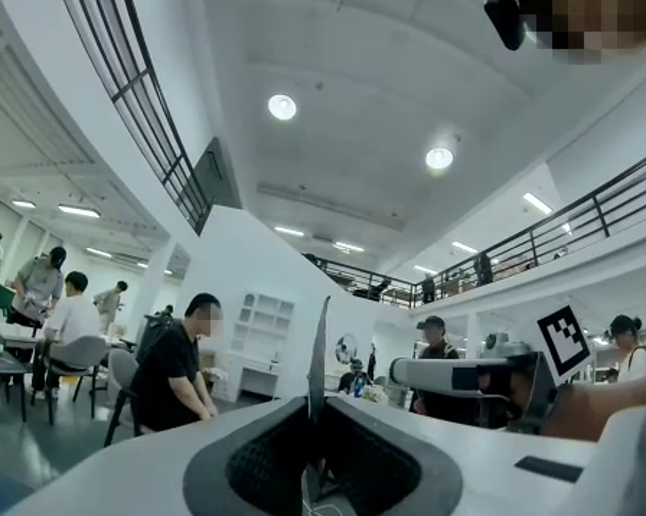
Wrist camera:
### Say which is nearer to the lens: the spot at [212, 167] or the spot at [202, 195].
The spot at [202, 195] sits closer.

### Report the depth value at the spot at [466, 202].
It's roughly 5.6 m from the lens.

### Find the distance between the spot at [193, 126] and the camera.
I'd estimate 3.8 m.

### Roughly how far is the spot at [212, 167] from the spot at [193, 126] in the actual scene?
That's roughly 3.1 m.

